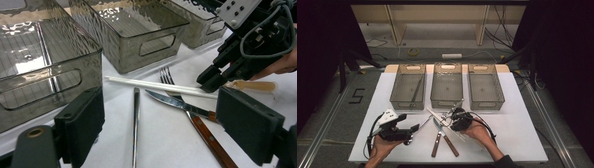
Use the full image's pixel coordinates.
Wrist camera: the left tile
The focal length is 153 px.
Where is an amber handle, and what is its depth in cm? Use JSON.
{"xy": [253, 85], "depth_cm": 30.1}
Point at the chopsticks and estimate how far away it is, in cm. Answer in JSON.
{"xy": [150, 84], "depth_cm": 26.7}
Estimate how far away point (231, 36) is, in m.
0.249
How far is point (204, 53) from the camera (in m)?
0.369
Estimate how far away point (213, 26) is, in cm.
36.1
